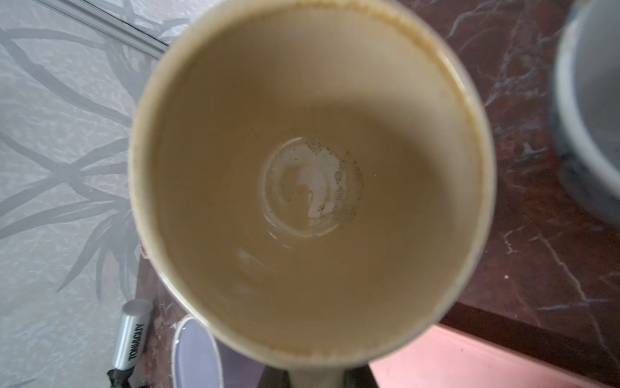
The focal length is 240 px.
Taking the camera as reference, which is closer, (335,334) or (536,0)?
(335,334)

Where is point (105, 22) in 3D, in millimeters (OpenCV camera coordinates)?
(-404, -318, 493)

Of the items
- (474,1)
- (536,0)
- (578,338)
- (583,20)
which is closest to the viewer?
(583,20)

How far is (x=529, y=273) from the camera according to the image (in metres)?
0.131

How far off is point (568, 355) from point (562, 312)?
20 mm

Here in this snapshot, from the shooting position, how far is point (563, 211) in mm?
125

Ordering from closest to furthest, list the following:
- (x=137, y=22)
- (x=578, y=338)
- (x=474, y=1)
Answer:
(x=578, y=338) < (x=474, y=1) < (x=137, y=22)

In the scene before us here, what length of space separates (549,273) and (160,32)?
2.306 feet

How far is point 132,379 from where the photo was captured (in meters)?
0.455

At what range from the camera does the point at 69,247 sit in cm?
49.9

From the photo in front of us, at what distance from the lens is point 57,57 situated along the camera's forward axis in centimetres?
46.8

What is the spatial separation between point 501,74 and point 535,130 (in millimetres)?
39

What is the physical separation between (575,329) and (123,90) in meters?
0.746

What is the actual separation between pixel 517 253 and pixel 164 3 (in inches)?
23.74

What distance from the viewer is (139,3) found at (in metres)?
0.457

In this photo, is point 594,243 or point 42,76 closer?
point 594,243

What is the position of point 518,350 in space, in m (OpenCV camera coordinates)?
(0.116, 0.081, 0.130)

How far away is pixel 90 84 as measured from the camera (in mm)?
505

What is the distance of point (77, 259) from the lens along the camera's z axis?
51.0 cm

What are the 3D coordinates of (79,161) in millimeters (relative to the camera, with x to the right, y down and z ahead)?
(-469, -62, 501)

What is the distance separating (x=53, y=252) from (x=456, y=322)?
68.8 cm

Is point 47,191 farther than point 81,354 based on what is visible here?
No

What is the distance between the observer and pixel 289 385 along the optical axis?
0.063m
